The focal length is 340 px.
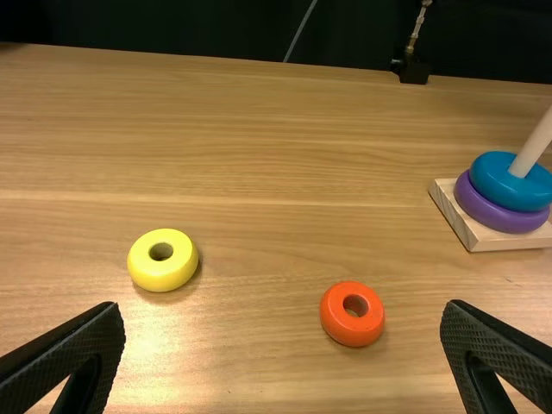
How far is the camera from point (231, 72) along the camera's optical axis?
519mm

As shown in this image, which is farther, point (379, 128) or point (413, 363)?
point (379, 128)

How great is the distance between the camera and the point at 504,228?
27.7cm

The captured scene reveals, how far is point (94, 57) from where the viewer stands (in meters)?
0.511

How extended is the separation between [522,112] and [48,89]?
68.1cm

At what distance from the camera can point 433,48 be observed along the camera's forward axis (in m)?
0.674

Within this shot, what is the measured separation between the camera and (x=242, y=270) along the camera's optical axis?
0.835ft

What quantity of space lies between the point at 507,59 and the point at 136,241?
0.811 m

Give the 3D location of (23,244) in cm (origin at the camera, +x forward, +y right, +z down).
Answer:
(25.1, -19.2, 2.9)

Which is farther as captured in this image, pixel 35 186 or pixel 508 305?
pixel 35 186

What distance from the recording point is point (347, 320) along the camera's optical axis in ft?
0.689

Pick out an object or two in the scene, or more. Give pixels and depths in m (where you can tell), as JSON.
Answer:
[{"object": "peg", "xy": [533, 146], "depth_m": 0.261}, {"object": "purple ring", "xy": [488, 209]}]

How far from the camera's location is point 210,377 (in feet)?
0.643

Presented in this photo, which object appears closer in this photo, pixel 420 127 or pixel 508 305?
pixel 508 305

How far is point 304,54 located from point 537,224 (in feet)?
1.538

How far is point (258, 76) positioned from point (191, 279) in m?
0.374

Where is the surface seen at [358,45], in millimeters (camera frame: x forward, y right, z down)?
(608, 144, -290)

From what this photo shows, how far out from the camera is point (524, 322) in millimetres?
245
